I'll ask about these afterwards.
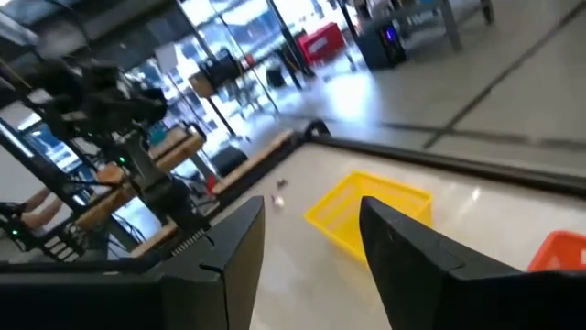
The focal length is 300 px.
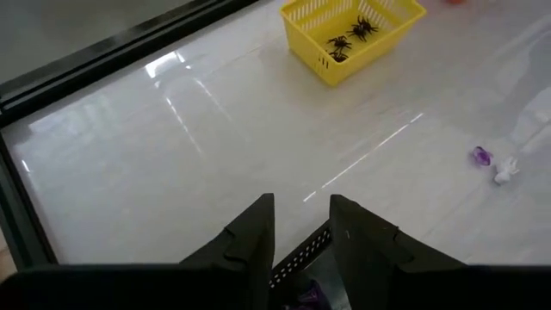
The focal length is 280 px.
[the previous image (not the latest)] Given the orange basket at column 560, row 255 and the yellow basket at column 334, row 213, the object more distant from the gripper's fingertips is the yellow basket.
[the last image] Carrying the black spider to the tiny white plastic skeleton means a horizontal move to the right in the frame.
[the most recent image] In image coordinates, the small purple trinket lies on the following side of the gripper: right.
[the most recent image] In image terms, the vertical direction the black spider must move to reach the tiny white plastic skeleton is down.
